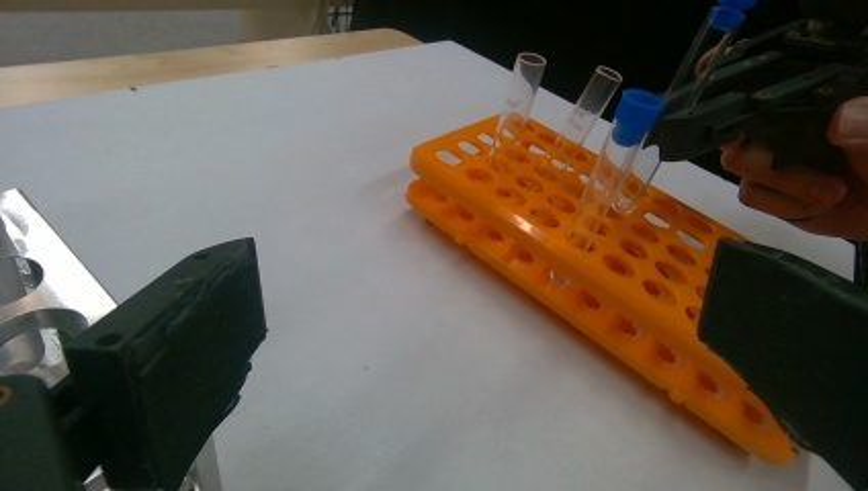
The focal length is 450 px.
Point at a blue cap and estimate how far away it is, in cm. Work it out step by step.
Pixel: (639, 105)
Opposite edges: (624, 146), (645, 91)
Size in pixels = √((645 − 624)² + (146 − 91)²) = 59 px
True size ≈ 2.4 cm
Depth = focal length × true size ÷ size in pixels = 450 × 2.4 ÷ 59 = 18.3 cm
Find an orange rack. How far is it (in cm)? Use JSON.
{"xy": [502, 199], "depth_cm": 25.7}
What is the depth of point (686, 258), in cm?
25.1
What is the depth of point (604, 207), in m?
0.212
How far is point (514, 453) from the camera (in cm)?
19.0
